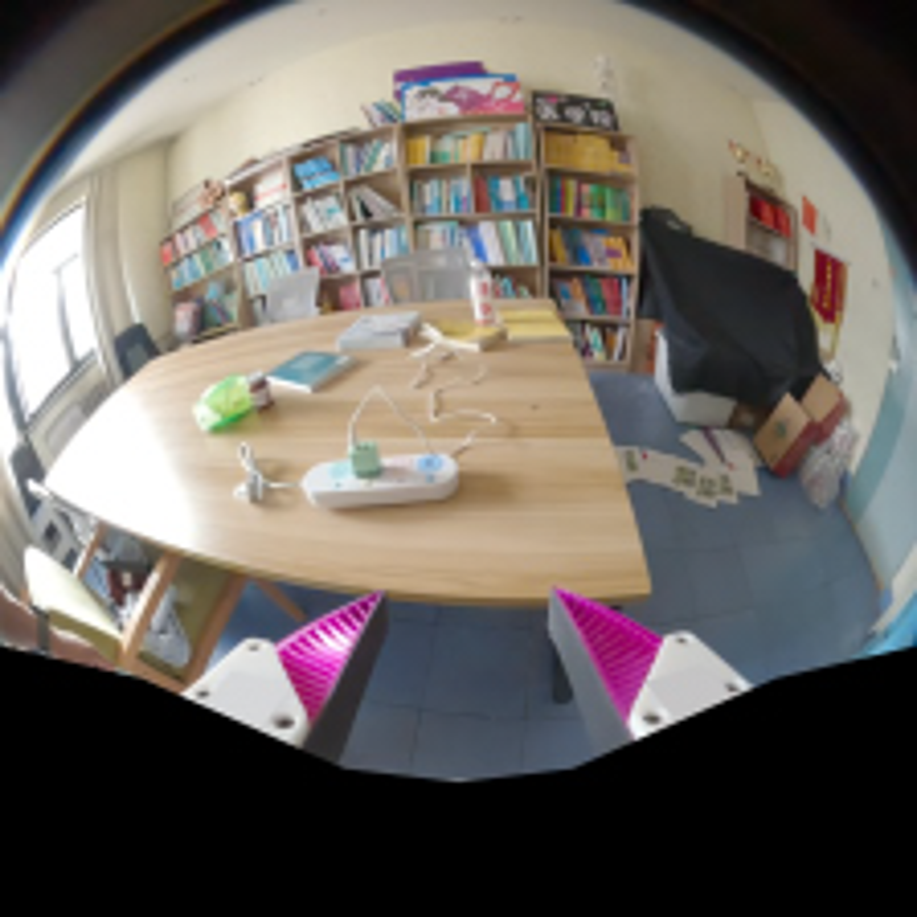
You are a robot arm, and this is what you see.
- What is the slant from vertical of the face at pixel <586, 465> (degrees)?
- Approximately 90 deg.
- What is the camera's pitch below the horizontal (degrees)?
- Approximately 39 deg.
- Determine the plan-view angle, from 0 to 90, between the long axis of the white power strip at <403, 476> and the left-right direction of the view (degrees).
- Approximately 3 deg.
